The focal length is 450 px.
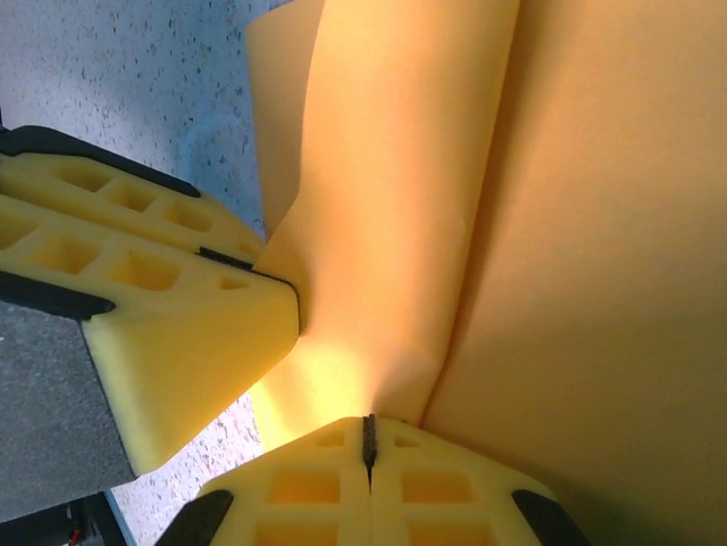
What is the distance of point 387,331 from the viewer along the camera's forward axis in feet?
0.26

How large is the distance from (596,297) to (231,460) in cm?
13.6

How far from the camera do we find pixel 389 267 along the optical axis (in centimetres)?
7.6

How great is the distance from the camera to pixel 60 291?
0.208 ft

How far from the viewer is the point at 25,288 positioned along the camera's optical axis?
0.201ft

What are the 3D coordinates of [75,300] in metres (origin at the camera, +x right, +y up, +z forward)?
(-0.041, -0.003, 0.063)

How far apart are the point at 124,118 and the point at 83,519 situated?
11.68 inches

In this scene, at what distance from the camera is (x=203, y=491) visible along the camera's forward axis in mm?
63

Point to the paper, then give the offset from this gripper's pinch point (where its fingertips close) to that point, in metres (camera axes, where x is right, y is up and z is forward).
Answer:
(477,228), offset (0.017, 0.043, -0.020)

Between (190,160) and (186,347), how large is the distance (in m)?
0.09

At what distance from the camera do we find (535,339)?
68mm

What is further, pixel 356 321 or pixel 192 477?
pixel 192 477

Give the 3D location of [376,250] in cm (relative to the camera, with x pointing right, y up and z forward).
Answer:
(0.2, 0.5, 7.6)

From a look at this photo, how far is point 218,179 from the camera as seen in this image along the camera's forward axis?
0.438ft

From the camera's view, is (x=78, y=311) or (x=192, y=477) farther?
(x=192, y=477)

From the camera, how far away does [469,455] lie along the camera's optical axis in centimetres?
7.3

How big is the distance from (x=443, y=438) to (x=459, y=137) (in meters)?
0.05

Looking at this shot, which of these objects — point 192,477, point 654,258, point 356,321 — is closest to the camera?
point 654,258
